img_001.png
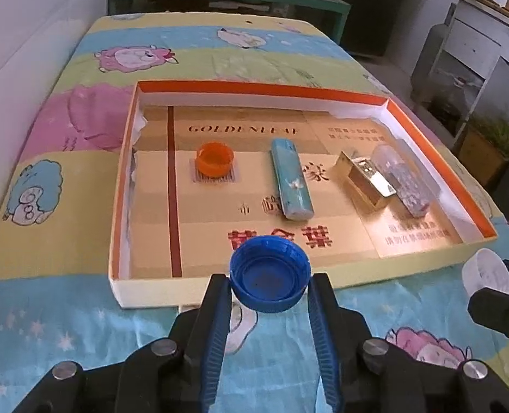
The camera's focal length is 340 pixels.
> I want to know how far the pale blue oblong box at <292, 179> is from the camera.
0.263 m
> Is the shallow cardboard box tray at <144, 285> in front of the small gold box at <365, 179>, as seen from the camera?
Yep
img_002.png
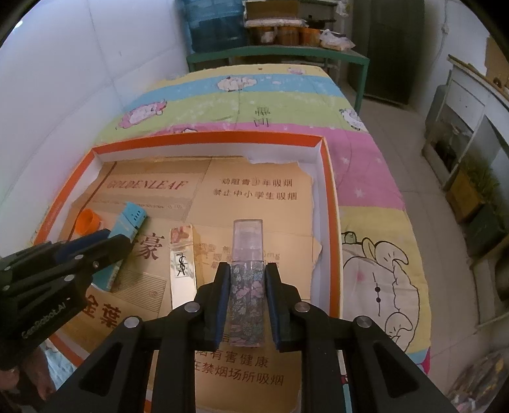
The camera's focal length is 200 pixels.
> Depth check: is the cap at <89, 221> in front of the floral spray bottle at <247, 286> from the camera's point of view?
Nope
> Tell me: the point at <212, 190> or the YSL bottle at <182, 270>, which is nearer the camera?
The YSL bottle at <182, 270>
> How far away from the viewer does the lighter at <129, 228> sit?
0.145 m
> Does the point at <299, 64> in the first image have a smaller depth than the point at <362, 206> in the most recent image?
Nope
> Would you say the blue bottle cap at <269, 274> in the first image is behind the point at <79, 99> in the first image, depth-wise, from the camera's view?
Nope
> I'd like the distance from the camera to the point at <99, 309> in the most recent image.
0.114 m
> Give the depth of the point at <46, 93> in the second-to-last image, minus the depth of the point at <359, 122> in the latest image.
0.094 m
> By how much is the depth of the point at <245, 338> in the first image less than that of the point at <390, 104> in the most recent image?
1.286 m
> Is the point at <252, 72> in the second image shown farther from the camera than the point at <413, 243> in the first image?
Yep
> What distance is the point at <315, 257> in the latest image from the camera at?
0.134 m
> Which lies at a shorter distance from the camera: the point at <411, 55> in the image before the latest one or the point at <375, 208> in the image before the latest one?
The point at <375, 208> in the image before the latest one
